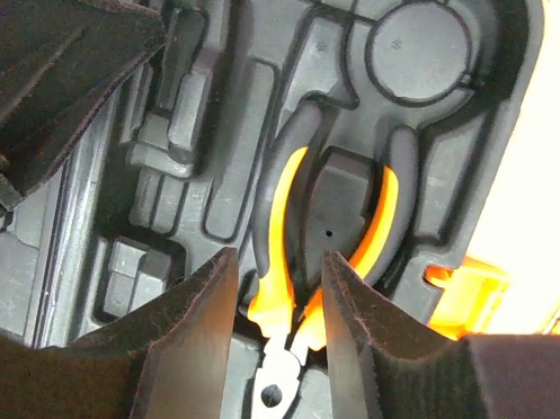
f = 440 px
The tool case at x=389, y=32 lies, in relation to the pliers at x=272, y=306, on the right side of it in the image.
Vertical direction in the photo, the pliers at x=272, y=306 to the tool case at x=389, y=32: up.
